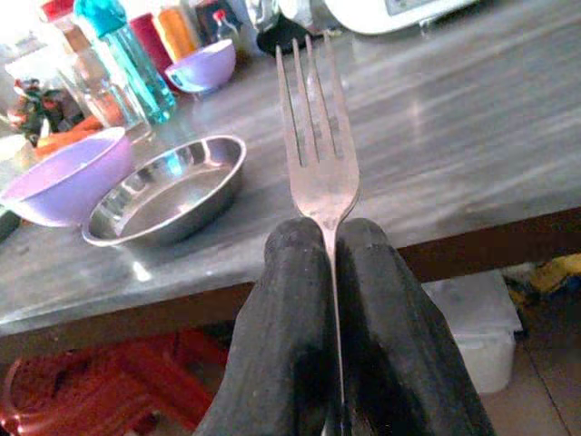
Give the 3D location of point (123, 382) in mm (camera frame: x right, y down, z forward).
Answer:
(-276, 277, 594)

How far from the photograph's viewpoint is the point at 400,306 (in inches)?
2.45

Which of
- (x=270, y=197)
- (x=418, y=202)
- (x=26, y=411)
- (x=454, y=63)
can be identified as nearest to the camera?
(x=418, y=202)

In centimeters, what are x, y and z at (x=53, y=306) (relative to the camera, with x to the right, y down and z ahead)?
(-18.3, 7.2, 27.9)

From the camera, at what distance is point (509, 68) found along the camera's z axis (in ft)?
0.94

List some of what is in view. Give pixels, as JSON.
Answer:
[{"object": "silver metal fork", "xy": [316, 137]}]

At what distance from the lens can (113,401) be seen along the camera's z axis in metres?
0.59

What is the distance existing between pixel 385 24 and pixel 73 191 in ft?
1.32

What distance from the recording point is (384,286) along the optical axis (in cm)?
6.6

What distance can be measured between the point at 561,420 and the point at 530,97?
2.391 feet

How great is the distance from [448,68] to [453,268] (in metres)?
0.22

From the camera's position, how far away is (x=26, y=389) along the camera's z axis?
1.998 ft

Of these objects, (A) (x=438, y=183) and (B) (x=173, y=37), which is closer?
(A) (x=438, y=183)

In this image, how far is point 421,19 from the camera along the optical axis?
0.45 metres

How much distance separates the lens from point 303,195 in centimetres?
11.3

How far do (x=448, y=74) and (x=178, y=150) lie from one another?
0.846 ft

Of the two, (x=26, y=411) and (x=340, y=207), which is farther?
(x=26, y=411)

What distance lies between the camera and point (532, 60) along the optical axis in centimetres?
28.5
